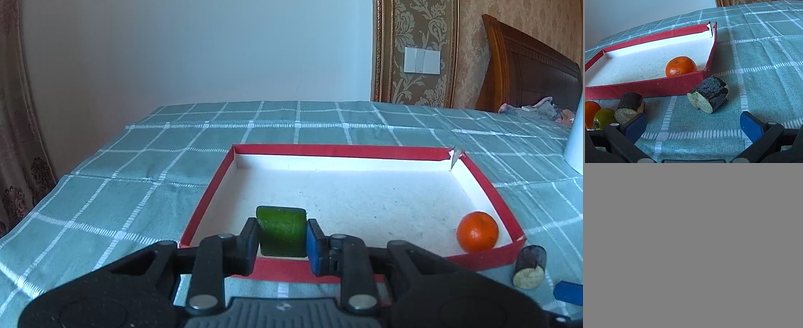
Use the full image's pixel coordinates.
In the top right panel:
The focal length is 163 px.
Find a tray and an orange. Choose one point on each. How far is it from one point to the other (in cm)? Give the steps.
Tray: pixel (643, 87), depth: about 21.6 cm
Orange: pixel (681, 66), depth: about 22.3 cm
Offset across the image: about 6.0 cm
Depth offset = 22.3 - 21.6 = 0.7 cm
Straight-line distance = sqrt(offset across the image^2 + depth offset^2) = sqrt(6.0^2 + 0.7^2) = 6.0 cm
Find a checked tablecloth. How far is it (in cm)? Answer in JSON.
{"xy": [792, 62], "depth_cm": 21.8}
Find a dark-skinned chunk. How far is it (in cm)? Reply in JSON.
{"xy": [709, 93], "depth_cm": 16.6}
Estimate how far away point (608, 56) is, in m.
0.419
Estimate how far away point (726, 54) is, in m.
0.285
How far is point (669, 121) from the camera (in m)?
0.186
